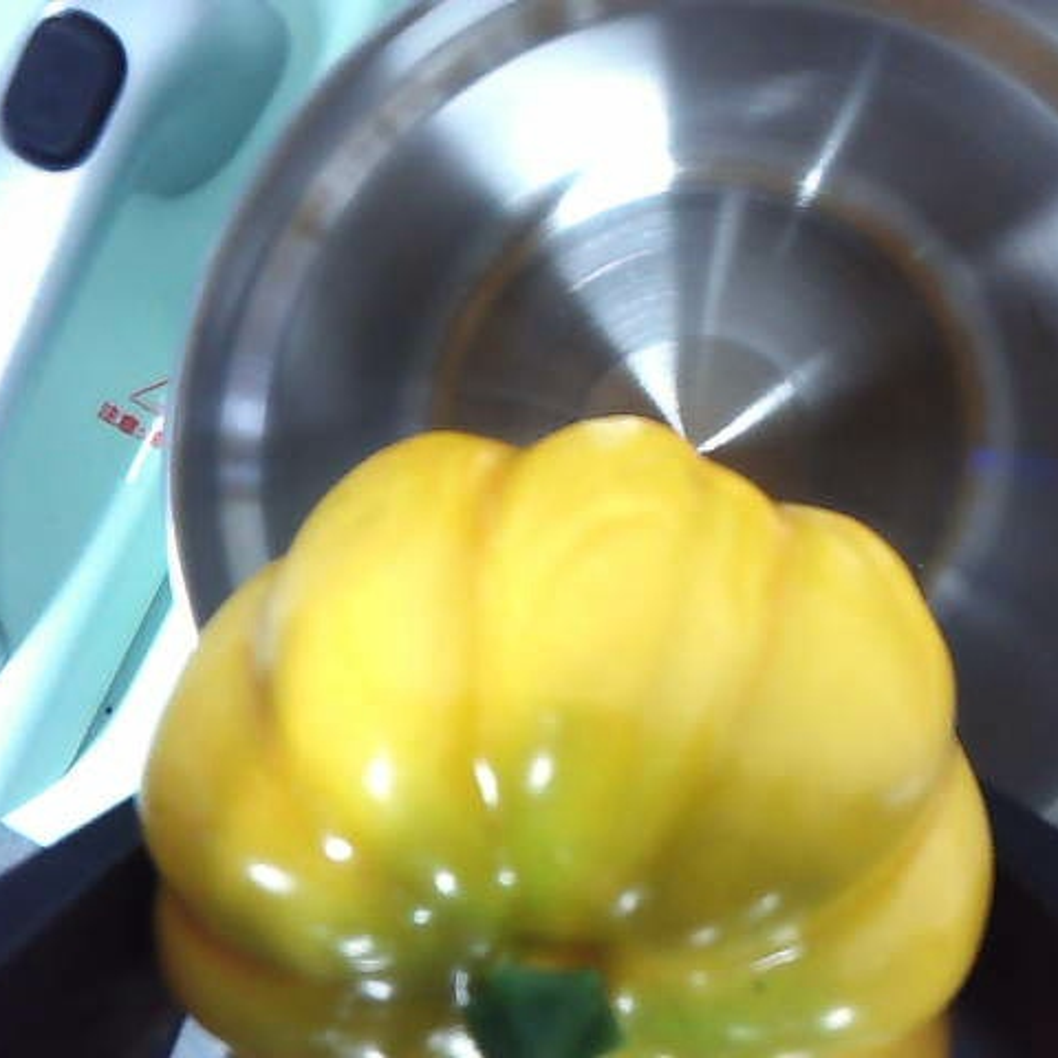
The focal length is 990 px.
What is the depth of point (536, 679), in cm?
7.0
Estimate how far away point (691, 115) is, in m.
0.161
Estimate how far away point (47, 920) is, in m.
0.080
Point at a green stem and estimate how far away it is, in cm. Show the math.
Pixel: (538, 1012)
Opposite edges: (466, 1010), (613, 1010)
Apparent size = 613 − 466 = 147 px
Real size ≈ 1.0 cm
Depth = focal length × real size ÷ apparent size = 990 × 1.0 ÷ 147 = 6.7 cm
